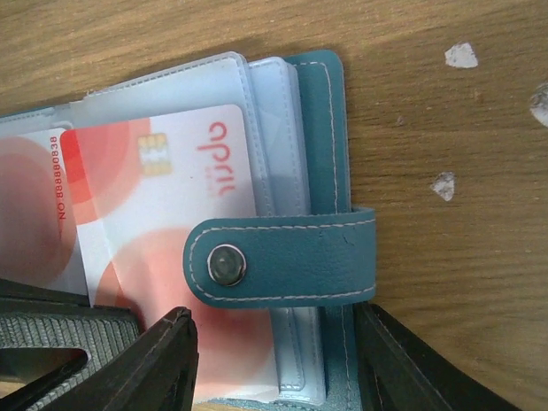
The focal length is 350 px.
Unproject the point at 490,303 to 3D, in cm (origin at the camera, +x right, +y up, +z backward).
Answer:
(5.4, -2.4, -8.6)

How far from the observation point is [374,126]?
0.297 ft

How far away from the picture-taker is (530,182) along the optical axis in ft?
0.263

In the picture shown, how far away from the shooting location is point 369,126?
0.091 metres

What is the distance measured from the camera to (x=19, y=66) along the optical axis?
0.430 feet

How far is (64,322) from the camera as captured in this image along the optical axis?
0.095m

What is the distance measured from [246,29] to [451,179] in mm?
70

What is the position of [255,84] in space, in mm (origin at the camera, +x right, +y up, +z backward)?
(-5, 30, -86)

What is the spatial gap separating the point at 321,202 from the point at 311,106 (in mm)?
25

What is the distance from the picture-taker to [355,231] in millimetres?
77

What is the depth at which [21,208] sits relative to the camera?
11.7cm

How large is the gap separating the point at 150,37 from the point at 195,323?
0.292 ft

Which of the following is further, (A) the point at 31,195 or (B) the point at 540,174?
(A) the point at 31,195

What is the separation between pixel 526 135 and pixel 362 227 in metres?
0.044

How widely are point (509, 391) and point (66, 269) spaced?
134mm

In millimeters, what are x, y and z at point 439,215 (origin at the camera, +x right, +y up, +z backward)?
(42, -3, -87)

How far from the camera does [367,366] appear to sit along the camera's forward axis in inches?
3.26

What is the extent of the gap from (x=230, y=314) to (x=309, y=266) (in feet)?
0.100

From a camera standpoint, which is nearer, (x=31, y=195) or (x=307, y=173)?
(x=307, y=173)

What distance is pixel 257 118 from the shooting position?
0.283 ft
